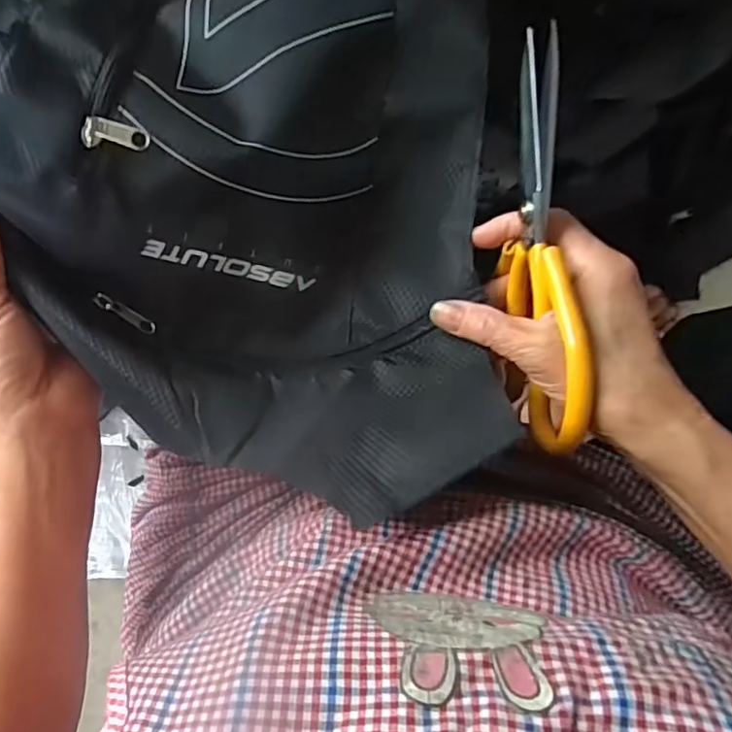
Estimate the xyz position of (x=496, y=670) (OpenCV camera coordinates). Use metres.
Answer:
(0.040, 0.098, 0.191)

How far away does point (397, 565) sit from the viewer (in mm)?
250

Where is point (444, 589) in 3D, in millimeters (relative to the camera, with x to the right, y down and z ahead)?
(31, 96, 253)

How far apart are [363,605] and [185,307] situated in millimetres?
180

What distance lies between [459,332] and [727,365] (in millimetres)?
287

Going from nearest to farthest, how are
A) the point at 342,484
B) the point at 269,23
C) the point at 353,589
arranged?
the point at 353,589, the point at 342,484, the point at 269,23

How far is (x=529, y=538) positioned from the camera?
27.5 cm

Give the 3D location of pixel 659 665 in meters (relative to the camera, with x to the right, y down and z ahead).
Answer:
(0.092, 0.098, 0.200)

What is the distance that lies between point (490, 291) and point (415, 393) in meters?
0.094

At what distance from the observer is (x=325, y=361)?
13.26 inches

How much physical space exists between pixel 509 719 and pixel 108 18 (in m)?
0.354

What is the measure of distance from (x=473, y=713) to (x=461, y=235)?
24.9 cm

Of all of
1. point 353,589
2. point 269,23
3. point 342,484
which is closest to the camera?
point 353,589

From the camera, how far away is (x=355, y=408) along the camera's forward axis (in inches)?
12.00

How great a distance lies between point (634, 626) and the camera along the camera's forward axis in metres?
0.224

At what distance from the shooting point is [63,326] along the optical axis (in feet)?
0.918

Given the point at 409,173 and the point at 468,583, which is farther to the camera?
the point at 409,173

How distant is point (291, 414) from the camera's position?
30.4 cm

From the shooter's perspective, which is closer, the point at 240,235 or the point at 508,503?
the point at 508,503

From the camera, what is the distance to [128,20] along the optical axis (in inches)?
12.25

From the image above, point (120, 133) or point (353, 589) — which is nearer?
point (353, 589)

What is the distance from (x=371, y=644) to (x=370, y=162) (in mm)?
254

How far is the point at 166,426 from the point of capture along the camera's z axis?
0.287 m
